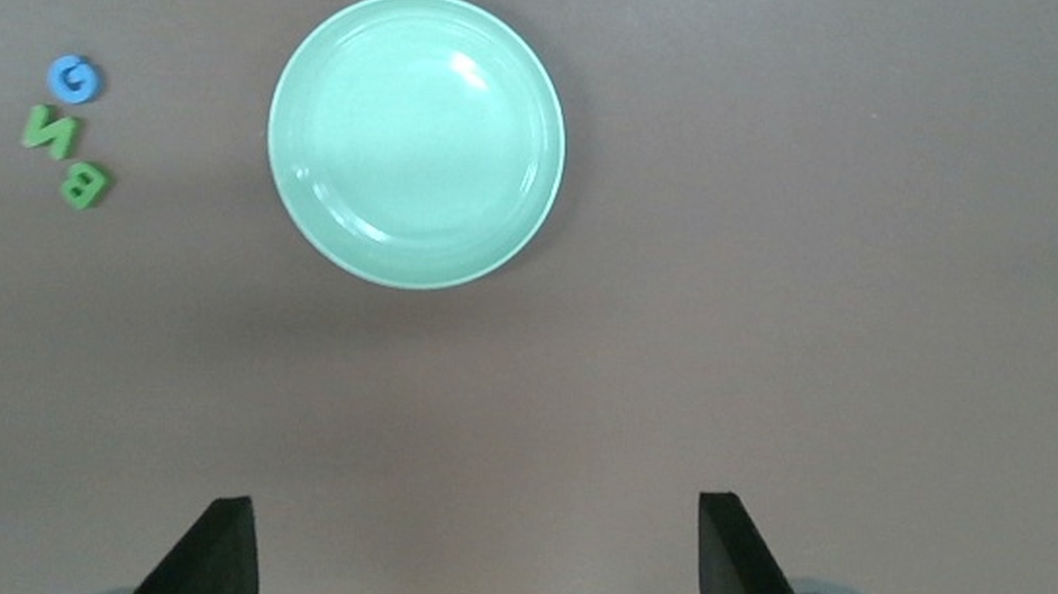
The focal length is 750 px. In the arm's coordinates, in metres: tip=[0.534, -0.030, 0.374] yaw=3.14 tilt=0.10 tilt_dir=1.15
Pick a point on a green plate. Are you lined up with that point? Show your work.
Green plate: at (416, 132)
Spot straight below the gripper: (527, 210)
Gap right in the image ≈ -0.077 m
Gap up in the image ≈ 0.053 m
Image right, in the arm's axes = (cos(yaw), sin(yaw)) = (cos(3.14), sin(3.14)) = (-1.000, 0.002)
Image up, in the arm's axes = (-sin(yaw), cos(yaw)) = (-0.002, -1.000)
Move = gap right × image right + gap up × image up = -0.077 × (-1.000, 0.002) + 0.053 × (-0.002, -1.000) = (0.077, -0.053) m
New position = tip + move = (0.534, -0.030) + (0.077, -0.053) = (0.611, -0.083) m
Distance to move = √(0.077² + (-0.053)²) = 0.093 m
Lined up (within 0.02 m)? 0.093 ≥ 0.02, so no
